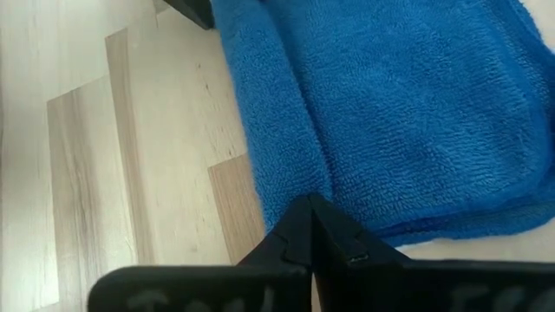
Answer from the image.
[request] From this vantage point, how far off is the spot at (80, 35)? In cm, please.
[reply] roughly 16.2 cm
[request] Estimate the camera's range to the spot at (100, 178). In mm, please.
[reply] roughly 138 mm
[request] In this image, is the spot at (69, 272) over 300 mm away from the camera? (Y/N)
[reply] N
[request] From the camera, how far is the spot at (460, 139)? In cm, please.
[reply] roughly 9.9 cm
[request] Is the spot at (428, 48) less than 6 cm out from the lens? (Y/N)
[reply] N
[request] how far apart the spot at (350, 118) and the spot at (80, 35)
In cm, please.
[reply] roughly 16.3 cm
